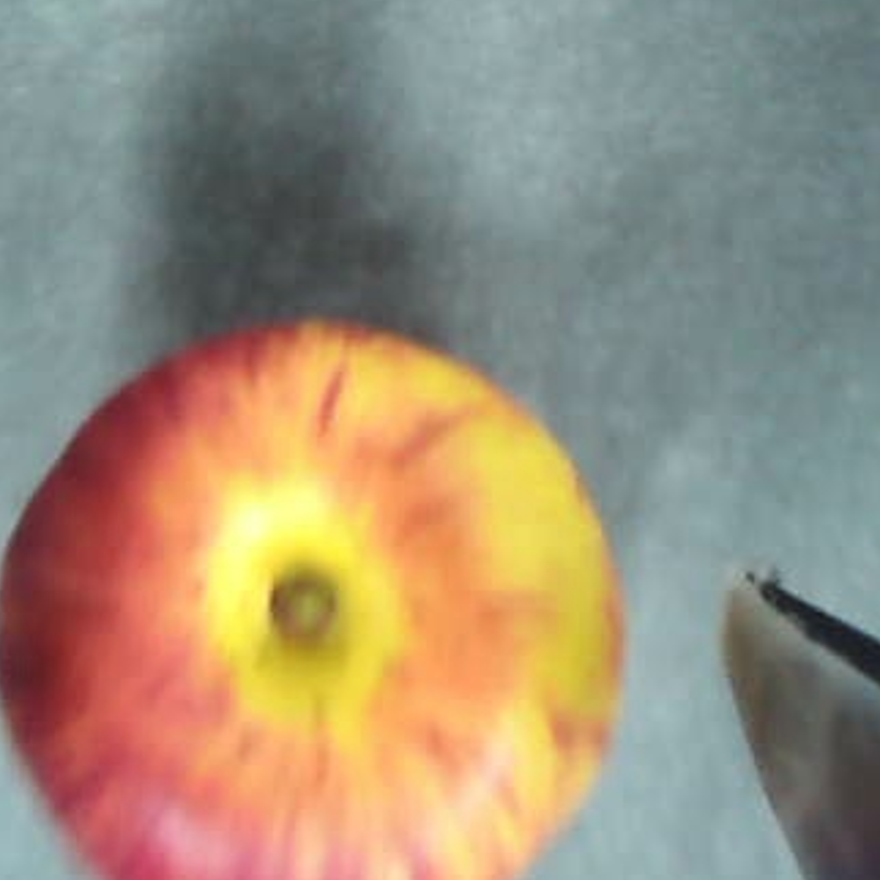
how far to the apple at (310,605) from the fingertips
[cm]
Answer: 0.5 centimeters
